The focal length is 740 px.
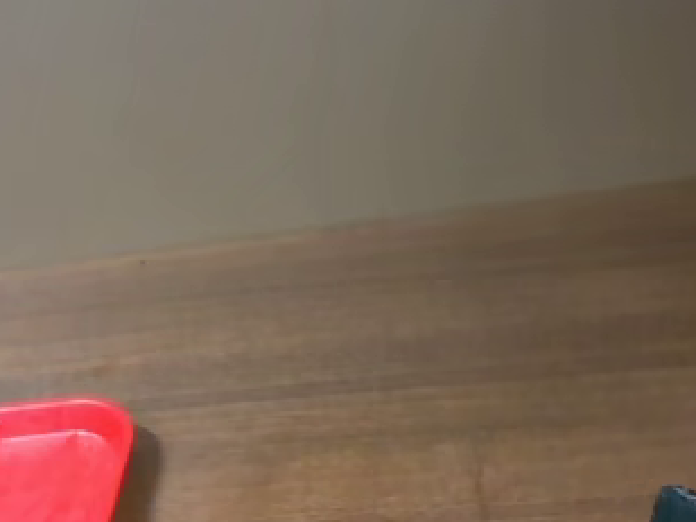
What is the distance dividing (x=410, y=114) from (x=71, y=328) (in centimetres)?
30.0

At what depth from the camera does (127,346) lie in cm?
48.6

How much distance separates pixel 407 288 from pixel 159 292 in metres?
0.187

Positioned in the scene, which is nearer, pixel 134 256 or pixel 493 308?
pixel 493 308

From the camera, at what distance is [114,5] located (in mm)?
520

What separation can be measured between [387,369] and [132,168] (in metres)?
0.284

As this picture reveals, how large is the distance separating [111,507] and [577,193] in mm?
433

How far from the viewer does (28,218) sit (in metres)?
0.598

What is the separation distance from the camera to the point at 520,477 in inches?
13.50

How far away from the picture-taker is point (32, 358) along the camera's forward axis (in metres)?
0.486

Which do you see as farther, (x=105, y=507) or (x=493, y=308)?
(x=493, y=308)

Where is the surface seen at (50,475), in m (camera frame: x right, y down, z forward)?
(-0.157, 0.113, 0.377)

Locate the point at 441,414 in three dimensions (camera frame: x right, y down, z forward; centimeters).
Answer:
(4.8, 8.0, 38.8)

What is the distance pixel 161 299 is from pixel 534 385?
0.278 m

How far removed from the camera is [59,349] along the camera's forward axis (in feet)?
1.621

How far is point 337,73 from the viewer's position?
0.551m

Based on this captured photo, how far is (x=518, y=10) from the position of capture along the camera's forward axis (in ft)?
1.758

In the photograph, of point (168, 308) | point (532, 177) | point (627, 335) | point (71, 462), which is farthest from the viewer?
point (532, 177)

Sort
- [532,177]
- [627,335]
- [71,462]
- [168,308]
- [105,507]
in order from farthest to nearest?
[532,177], [168,308], [627,335], [71,462], [105,507]

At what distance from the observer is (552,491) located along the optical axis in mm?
334

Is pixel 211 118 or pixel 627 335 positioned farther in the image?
pixel 211 118

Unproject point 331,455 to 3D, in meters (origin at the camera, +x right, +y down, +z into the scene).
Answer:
(-0.009, 0.098, 0.370)

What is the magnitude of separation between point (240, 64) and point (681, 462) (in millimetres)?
389
